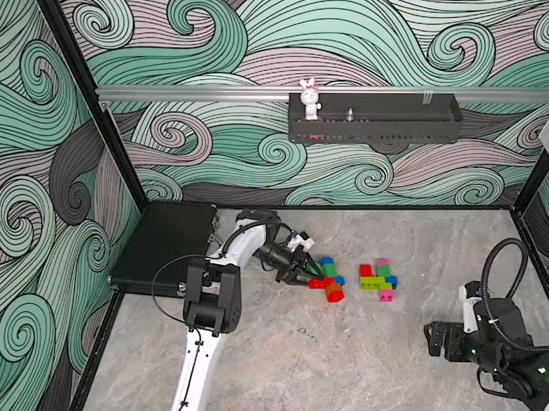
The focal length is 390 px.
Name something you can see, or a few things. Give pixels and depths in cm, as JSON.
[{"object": "black case", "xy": [169, 239], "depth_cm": 109.2}]
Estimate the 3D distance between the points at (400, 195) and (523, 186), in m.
0.375
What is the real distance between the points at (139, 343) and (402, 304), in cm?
65.6
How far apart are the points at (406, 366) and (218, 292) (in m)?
0.476
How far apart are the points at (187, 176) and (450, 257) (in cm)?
80.6
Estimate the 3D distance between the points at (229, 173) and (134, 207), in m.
0.320
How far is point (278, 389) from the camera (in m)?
0.873
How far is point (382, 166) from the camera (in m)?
1.174
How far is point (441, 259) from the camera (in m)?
1.112
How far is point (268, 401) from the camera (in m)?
0.857
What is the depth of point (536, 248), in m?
1.199
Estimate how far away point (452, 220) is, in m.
1.206
